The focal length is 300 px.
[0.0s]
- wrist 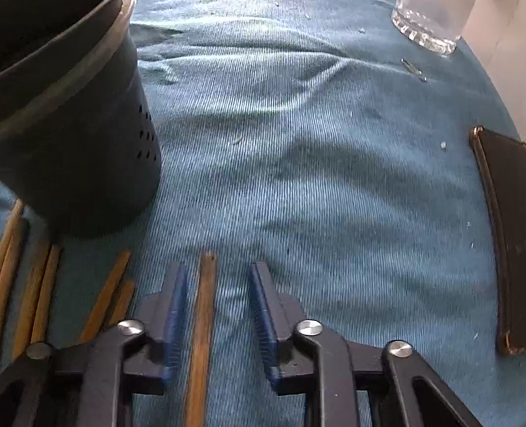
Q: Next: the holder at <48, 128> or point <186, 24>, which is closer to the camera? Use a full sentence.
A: Of the holder at <48, 128> and point <186, 24>, the one in front from the camera's view is the holder at <48, 128>.
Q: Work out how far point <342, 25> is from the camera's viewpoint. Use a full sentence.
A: Relative to the camera, point <342, 25> sits at a depth of 234 mm.
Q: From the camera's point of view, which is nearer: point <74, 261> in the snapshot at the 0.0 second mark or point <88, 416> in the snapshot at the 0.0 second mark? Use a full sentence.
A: Looking at point <74, 261> in the snapshot at the 0.0 second mark and point <88, 416> in the snapshot at the 0.0 second mark, the camera sits closer to point <88, 416> in the snapshot at the 0.0 second mark.
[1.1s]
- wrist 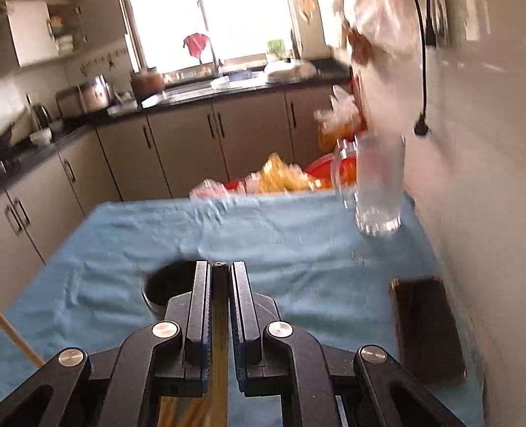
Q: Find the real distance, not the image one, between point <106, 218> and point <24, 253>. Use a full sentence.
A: The vector from point <106, 218> to point <24, 253> has a length of 754 mm.
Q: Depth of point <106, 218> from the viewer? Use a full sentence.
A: By my estimate, point <106, 218> is 638 mm from the camera.
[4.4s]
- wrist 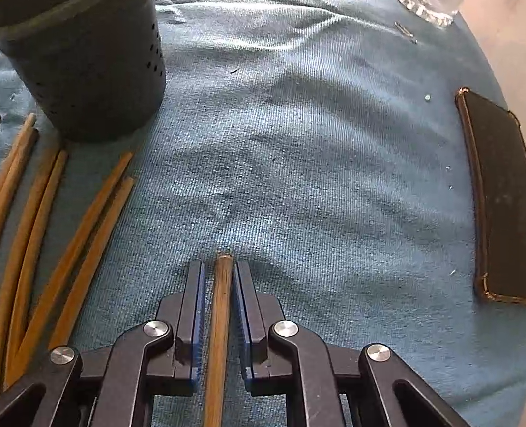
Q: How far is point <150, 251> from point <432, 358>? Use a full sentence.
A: The segment joining point <150, 251> and point <432, 358> has a length of 156 mm.
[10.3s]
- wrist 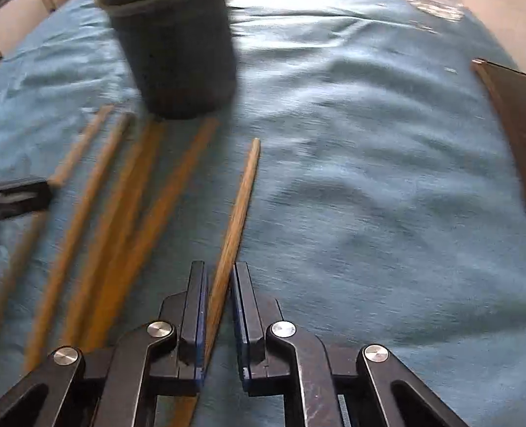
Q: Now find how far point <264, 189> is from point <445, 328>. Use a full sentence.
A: In the real scene, point <445, 328> and point <264, 189> are separated by 116 mm, point to point.
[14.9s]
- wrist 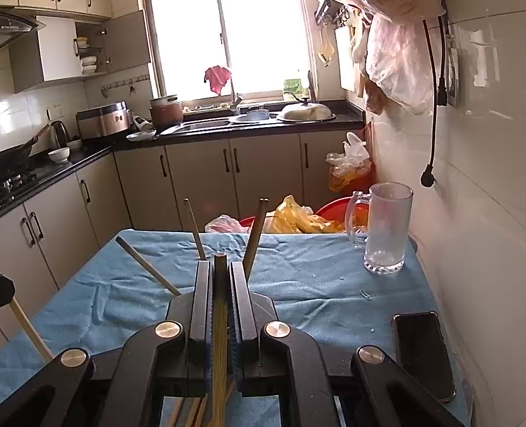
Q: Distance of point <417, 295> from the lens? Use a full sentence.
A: Looking through the camera, point <417, 295> is about 464 mm away.
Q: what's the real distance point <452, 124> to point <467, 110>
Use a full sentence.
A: The distance of point <452, 124> from point <467, 110> is about 75 mm.
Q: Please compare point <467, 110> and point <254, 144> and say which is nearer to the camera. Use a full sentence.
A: Checking point <467, 110> against point <254, 144>, the one with less depth is point <467, 110>.
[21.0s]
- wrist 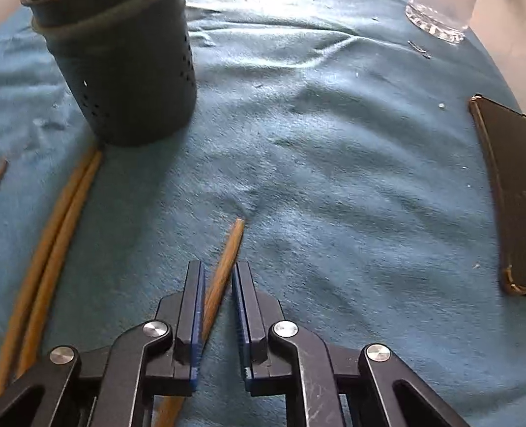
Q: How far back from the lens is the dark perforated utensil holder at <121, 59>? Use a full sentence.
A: Measured from the camera, the dark perforated utensil holder at <121, 59> is 111 mm away.
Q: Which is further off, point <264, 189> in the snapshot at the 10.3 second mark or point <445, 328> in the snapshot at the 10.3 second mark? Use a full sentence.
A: When point <264, 189> in the snapshot at the 10.3 second mark and point <445, 328> in the snapshot at the 10.3 second mark are compared by camera distance, the farther is point <264, 189> in the snapshot at the 10.3 second mark.
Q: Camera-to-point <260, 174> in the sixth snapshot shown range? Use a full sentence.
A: Point <260, 174> in the sixth snapshot shown has a depth from the camera of 158 mm.
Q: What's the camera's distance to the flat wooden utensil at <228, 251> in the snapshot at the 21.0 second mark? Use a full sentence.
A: Looking through the camera, the flat wooden utensil at <228, 251> in the snapshot at the 21.0 second mark is about 137 mm away.
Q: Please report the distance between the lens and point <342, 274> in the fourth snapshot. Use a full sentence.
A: The camera is separated from point <342, 274> in the fourth snapshot by 133 mm.
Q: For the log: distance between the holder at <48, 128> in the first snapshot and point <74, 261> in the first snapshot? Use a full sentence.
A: The vector from the holder at <48, 128> in the first snapshot to point <74, 261> in the first snapshot has a length of 83 mm.
